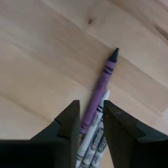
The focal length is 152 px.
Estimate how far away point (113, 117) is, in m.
0.083
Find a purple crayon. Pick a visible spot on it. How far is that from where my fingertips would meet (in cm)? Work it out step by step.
Where the fingertips would meet: at (94, 109), depth ~ 10.9 cm
Purple crayon: at (100, 86), depth ~ 14.7 cm
Ahead = object depth - fingertip depth = 14.7 - 10.9 = 3.8 cm
Right of the fingertips ~ 1.0 cm
Down from the fingertips ~ -1.6 cm
Total distance = sqrt(ahead**2 + right**2 + down**2) = sqrt(3.8**2 + 1.0**2 + (-1.6)**2) = 4.2 cm
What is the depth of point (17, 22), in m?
0.126
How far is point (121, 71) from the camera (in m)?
0.151
